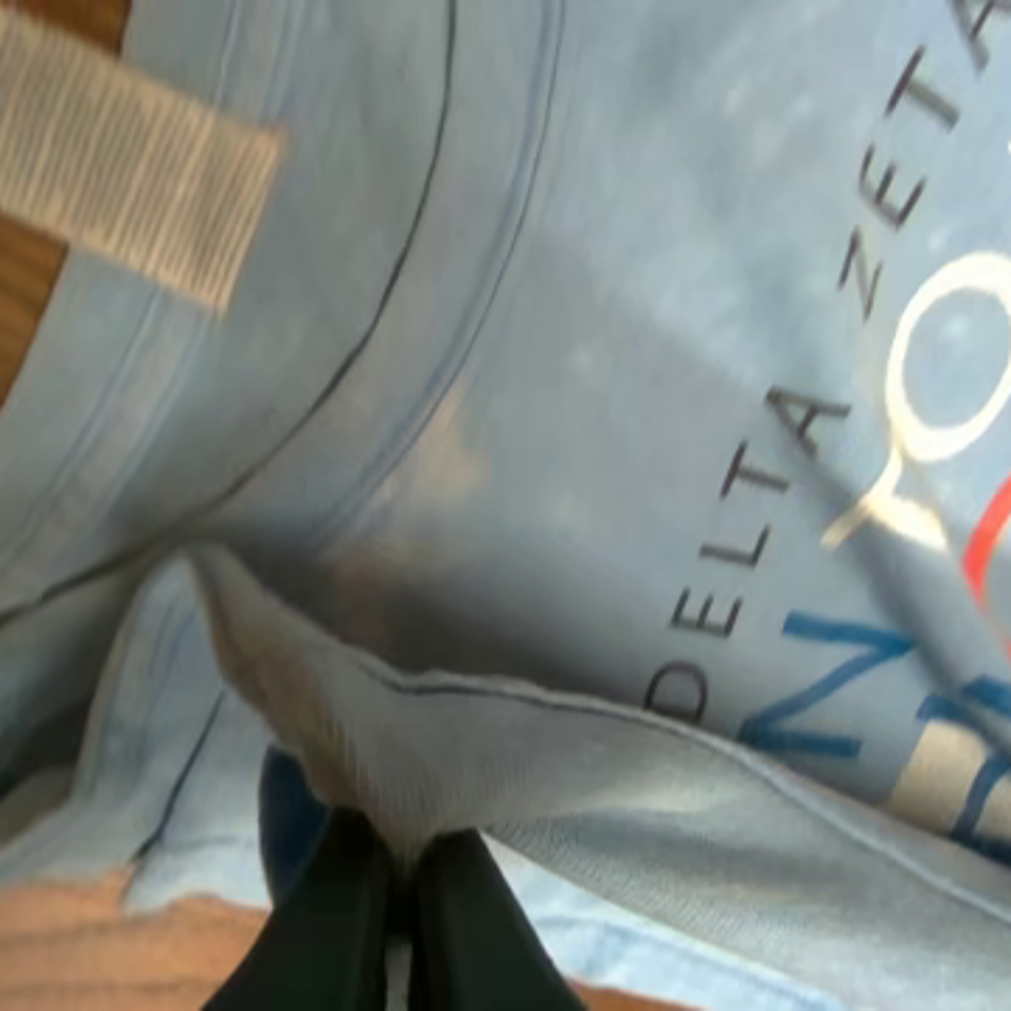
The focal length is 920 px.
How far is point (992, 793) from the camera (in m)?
0.22
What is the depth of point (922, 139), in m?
0.16
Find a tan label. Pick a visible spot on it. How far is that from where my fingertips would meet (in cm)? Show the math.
Where the fingertips would meet: pixel (396, 831), depth: about 9.5 cm
Tan label: pixel (60, 139), depth: about 13.4 cm
Forward = object depth - fingertip depth = 13.4 - 9.5 = 3.9 cm
Right of the fingertips: about -5.0 cm
Down from the fingertips: about -8.8 cm
Distance = sqrt(forward^2 + right^2 + down^2) = sqrt(3.9^2 + (-5.0)^2 + (-8.8)^2) = 10.8 cm
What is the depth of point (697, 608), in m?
0.18
